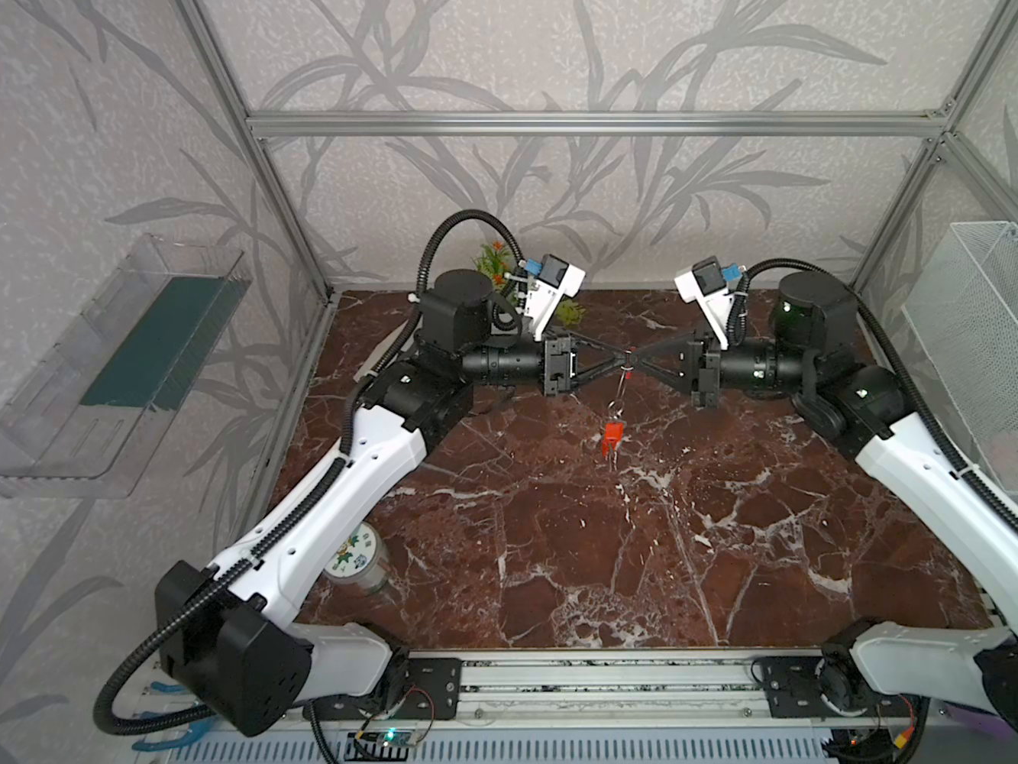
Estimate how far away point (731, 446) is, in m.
0.994
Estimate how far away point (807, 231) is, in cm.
119.2
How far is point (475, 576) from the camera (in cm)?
85.1
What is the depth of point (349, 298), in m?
1.233
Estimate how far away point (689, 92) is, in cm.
95.6
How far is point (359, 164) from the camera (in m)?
1.049
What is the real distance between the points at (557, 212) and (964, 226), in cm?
68.8
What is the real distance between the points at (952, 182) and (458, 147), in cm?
88.1
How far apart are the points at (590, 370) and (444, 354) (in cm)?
16.8
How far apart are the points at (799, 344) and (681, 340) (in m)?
0.119
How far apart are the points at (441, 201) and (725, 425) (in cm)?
69.6
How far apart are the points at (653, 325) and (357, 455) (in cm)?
80.0
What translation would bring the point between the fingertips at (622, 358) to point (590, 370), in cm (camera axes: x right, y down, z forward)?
-3.6, 1.3, -1.4
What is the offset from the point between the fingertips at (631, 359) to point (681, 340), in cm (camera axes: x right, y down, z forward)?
5.0, -2.2, -3.5
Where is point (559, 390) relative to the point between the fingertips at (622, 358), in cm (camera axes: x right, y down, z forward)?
-7.1, 3.2, -3.8
